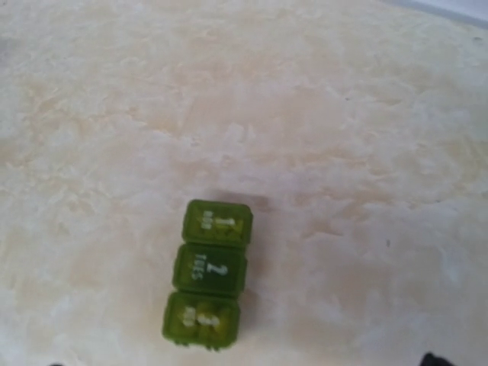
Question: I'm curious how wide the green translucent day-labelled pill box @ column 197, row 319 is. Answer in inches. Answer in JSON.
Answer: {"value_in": 1}

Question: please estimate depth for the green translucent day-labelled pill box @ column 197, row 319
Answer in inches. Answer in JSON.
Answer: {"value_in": 8}

